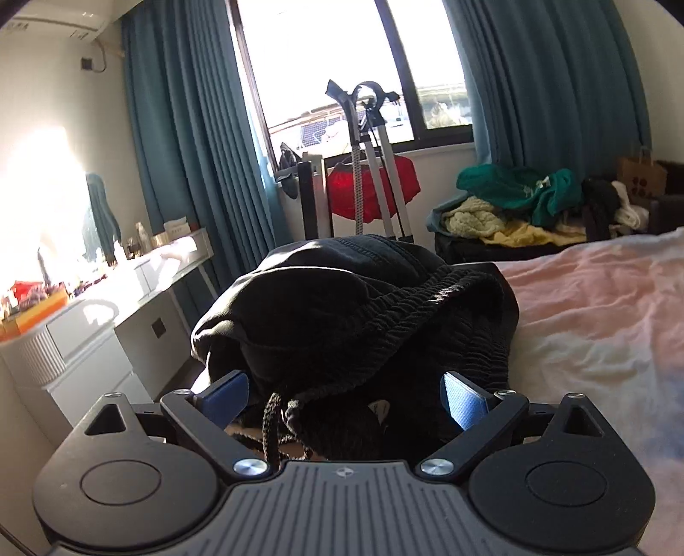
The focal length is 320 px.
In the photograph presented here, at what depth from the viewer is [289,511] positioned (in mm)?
47

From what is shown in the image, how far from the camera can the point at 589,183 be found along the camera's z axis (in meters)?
0.984

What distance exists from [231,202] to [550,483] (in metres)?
1.708

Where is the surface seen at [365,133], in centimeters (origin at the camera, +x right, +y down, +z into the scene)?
(6.8, -54.8, 95.8)

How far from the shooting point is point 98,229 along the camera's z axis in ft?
3.755

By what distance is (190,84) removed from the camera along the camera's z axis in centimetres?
129.3

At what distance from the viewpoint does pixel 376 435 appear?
19.6cm

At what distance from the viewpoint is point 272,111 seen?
5.269 ft

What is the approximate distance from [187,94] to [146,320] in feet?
4.113

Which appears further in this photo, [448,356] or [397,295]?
[397,295]

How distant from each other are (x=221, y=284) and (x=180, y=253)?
0.404 meters

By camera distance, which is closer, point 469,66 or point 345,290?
point 345,290

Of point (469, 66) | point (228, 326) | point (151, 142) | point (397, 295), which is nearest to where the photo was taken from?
point (228, 326)

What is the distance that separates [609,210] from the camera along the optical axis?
908 mm

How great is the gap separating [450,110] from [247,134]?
1069 millimetres

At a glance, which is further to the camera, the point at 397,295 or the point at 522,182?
the point at 522,182

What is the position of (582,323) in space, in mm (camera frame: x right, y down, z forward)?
(297, 32, 315)

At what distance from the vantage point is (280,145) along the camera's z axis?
1.693 metres

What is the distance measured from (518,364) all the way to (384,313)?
18.6 centimetres

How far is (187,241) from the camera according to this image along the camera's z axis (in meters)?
1.363

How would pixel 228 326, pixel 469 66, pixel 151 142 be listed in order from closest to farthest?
pixel 228 326 → pixel 469 66 → pixel 151 142

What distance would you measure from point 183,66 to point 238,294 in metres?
1.839

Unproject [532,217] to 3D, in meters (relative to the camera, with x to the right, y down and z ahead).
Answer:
(0.780, -0.333, 1.131)
